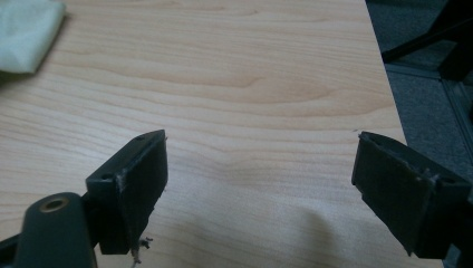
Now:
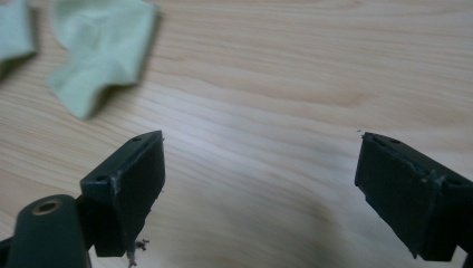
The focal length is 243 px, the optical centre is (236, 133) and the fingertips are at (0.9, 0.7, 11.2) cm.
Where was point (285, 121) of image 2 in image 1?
[185, 101]
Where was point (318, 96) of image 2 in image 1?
[217, 80]
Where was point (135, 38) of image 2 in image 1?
[35, 31]
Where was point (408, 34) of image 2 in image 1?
[294, 34]
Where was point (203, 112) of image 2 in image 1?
[106, 97]
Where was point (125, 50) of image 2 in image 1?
[21, 42]
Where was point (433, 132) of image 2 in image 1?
[309, 103]
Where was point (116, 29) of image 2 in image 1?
[13, 22]
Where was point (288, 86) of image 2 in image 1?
[191, 73]
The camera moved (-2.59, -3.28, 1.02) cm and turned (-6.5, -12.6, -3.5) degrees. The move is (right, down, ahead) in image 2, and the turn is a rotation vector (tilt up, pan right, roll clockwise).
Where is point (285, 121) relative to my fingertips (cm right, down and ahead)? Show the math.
In image 1: (185, 101)
Lens distortion: small
With the camera's turn undone = (185, 101) rotated by (6.5, 12.6, 3.5) degrees = (242, 72)
Parallax in y = 72 - 121 = -49 px
Pixels from centre = 72 - 133 = -61 px
Depth = (focal length * move down - pixels from centre * move ahead) / parallax = (243 * (-3.28) - (-61) * 1.02) / (-49) = (-797.04 - (-62.22)) / (-49) = -734.82 / (-49) = 15.0 cm
Right of the camera = (x - centre x) * depth / focal length = (285 - 236) * 15.0 / 243 = 3.0 cm
Down from the camera = (y - centre y) * depth / focal length = (121 - 133) * 15.0 / 243 = -0.7 cm
From the fingertips = (right, down, depth) - fingertips = (3.0, -0.7, 15.0) - (0.9, 0.7, 11.2) = (2.1, -1.4, 3.8) cm
Between the fingers? no
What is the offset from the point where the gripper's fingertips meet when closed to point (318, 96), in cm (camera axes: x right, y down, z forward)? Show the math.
In image 1: (217, 80)
Lens distortion: small
With the camera's turn undone = (217, 80) rotated by (6.5, 12.6, 3.5) degrees = (275, 50)
Parallax in y = 50 - 96 = -46 px
Pixels from centre = 50 - 133 = -83 px
Depth = (focal length * move down - pixels from centre * move ahead) / parallax = (243 * (-3.28) - (-83) * 1.02) / (-46) = (-797.04 - (-84.66)) / (-46) = -712.38 / (-46) = 15.5 cm
Right of the camera = (x - centre x) * depth / focal length = (318 - 236) * 15.5 / 243 = 5.2 cm
Down from the camera = (y - centre y) * depth / focal length = (96 - 133) * 15.5 / 243 = -2.4 cm
From the fingertips = (right, down, depth) - fingertips = (5.2, -2.4, 15.5) - (0.9, 0.7, 11.2) = (4.3, -3.1, 4.3) cm
Between the fingers? no
